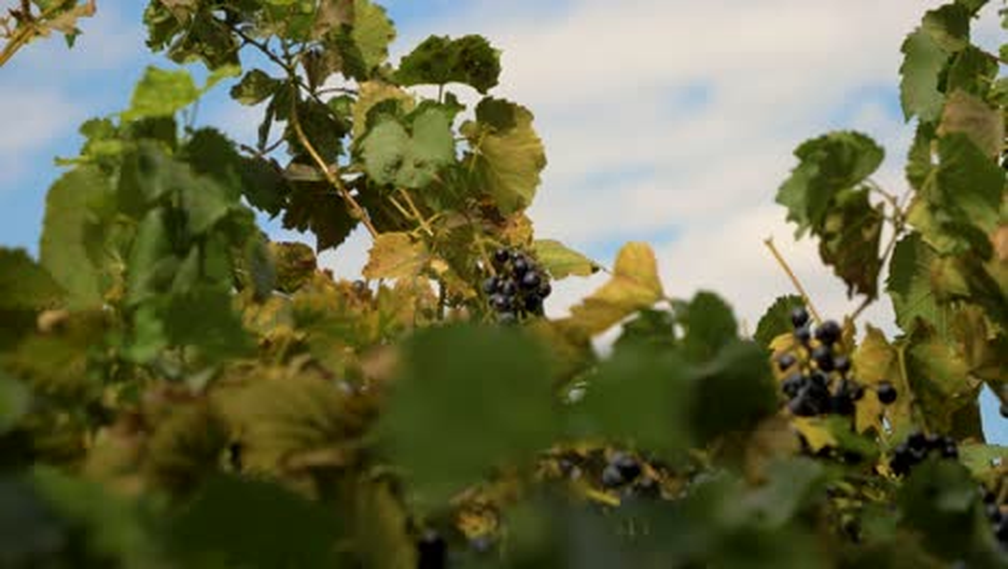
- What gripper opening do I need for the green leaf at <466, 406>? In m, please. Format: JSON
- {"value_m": 0.11}
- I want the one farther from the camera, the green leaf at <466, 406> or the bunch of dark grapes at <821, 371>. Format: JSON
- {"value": "bunch of dark grapes"}
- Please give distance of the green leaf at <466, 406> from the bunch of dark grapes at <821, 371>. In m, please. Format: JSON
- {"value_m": 0.78}
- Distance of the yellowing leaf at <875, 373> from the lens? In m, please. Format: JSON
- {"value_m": 2.24}
